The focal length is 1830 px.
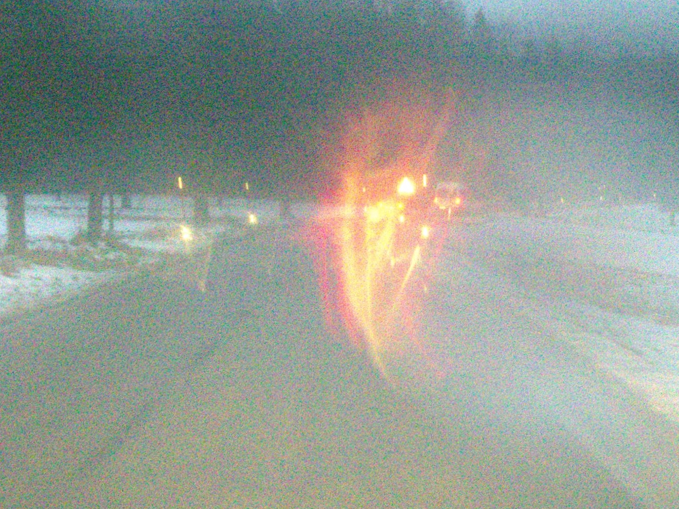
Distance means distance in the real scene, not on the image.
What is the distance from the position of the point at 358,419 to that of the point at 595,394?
8.91ft

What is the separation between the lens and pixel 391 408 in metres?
13.7

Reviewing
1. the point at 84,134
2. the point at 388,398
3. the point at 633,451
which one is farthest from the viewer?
the point at 84,134

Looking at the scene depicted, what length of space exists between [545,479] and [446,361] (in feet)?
25.2

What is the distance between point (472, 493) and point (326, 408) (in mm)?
3900

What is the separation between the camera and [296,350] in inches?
705

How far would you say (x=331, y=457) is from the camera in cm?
1096

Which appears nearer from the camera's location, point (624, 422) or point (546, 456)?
point (546, 456)

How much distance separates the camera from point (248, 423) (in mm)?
12566

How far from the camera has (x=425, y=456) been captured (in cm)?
1102

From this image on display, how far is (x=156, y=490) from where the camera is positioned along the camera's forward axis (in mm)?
9851

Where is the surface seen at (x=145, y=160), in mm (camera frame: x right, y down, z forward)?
(-5508, -2648, 51936)

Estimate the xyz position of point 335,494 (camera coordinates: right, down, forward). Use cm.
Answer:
(-2, 125, 961)

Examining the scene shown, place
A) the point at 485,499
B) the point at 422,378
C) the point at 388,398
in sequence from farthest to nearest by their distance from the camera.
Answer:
the point at 422,378 → the point at 388,398 → the point at 485,499

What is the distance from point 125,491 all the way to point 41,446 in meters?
2.10

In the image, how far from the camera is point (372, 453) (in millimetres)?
11150

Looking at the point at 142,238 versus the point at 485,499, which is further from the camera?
the point at 142,238

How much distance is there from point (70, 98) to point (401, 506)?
108 feet

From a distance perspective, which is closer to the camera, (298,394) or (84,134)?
(298,394)

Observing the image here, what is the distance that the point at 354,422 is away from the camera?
40.7ft

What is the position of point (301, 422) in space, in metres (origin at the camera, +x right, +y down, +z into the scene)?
(-0.26, 1.14, 12.56)

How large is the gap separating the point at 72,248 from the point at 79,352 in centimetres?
2591

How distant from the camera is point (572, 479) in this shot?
10.1m
